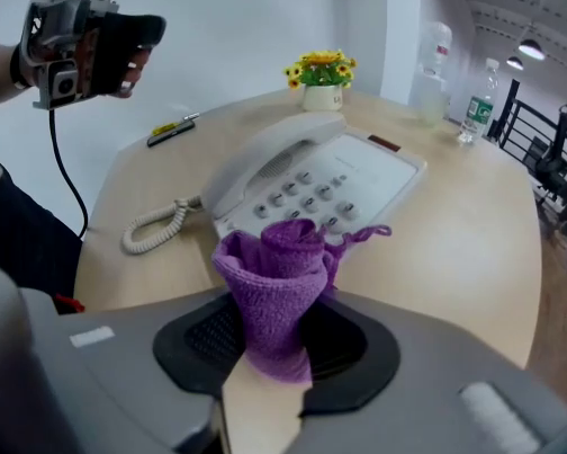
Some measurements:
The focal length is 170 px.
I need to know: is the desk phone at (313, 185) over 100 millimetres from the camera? yes
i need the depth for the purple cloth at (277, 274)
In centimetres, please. 8.6 centimetres
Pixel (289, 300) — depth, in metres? 0.076 metres
